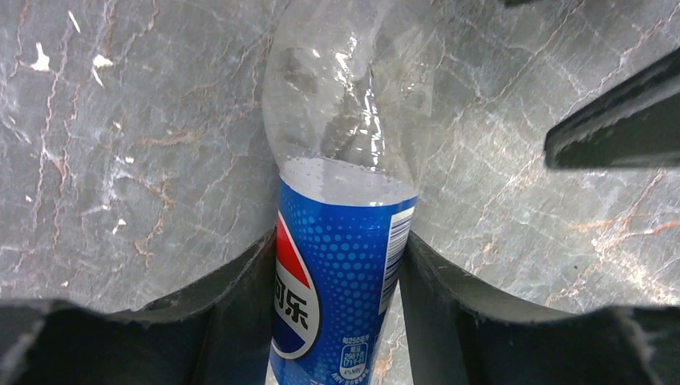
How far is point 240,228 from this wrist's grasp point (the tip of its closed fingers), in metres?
0.052

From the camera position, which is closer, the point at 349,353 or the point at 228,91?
the point at 349,353

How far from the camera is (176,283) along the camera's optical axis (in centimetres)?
17.4

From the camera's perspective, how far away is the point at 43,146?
154mm

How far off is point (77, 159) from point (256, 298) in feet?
0.388

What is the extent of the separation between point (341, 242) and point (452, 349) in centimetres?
4.4

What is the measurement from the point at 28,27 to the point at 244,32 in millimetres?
88

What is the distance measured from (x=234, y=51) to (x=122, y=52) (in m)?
0.047

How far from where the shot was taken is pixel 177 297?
0.081m

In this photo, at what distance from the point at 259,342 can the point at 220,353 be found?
0.118ft

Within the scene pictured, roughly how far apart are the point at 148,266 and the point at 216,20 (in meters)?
0.120

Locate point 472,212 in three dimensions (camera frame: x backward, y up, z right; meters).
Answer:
(-0.166, -0.009, 0.061)

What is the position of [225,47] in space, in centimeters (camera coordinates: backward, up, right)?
(-14.5, 6.1, -5.0)

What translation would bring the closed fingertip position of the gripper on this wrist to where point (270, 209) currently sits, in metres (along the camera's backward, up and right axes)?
(-0.015, 0.011, -0.033)

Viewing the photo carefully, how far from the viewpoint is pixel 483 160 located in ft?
0.522

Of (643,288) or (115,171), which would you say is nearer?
(115,171)

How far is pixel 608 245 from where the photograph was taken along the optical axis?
0.172 metres

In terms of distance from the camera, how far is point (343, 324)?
11.5 centimetres

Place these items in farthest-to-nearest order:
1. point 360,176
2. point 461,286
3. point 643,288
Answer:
1. point 643,288
2. point 360,176
3. point 461,286

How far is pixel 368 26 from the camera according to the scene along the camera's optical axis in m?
0.139

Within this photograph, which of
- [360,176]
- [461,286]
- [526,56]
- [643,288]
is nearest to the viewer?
[461,286]

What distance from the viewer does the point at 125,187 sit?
16.0 centimetres

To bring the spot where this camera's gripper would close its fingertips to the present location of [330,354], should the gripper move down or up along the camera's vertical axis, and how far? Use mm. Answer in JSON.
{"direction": "down", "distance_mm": 36}

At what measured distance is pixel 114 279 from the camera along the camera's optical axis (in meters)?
0.173

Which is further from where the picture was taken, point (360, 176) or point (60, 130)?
point (60, 130)

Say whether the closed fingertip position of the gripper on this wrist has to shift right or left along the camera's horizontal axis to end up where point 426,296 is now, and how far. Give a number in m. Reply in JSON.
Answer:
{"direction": "right", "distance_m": 0.026}

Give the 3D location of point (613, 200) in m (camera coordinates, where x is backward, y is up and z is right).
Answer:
(-0.165, -0.003, 0.129)
